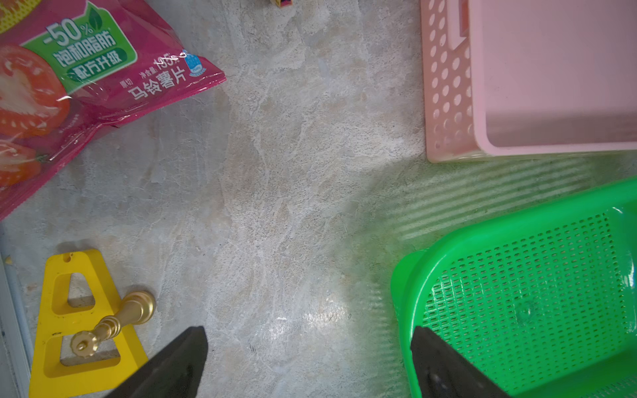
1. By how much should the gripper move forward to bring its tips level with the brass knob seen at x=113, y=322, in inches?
About 2.4 inches.
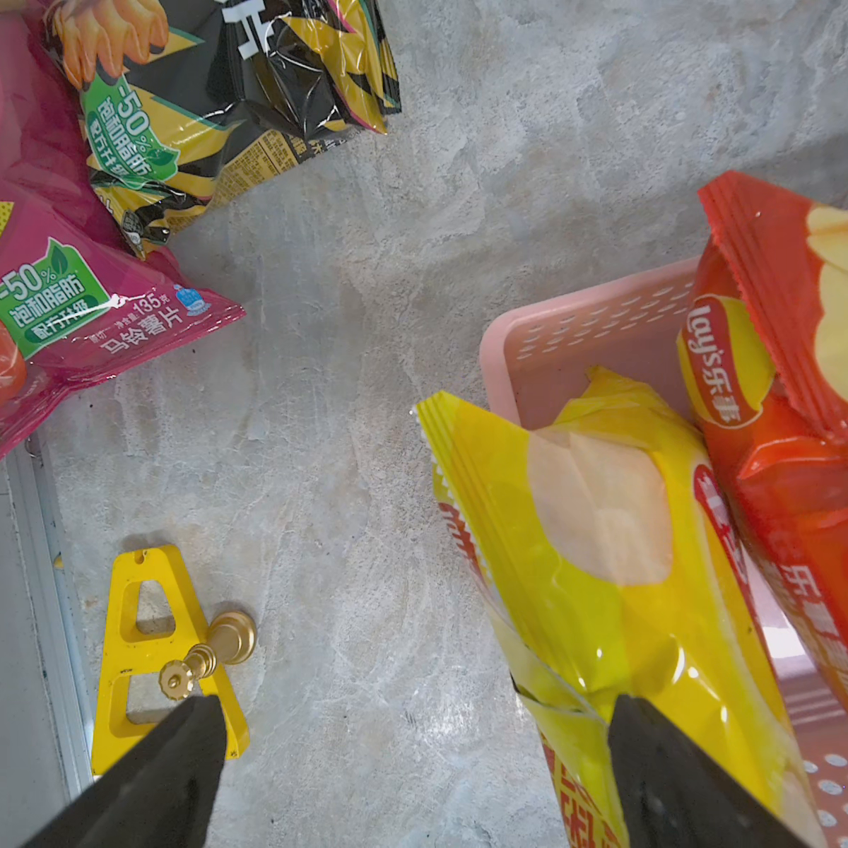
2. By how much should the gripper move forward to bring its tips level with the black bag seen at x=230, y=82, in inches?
About 8.8 inches.
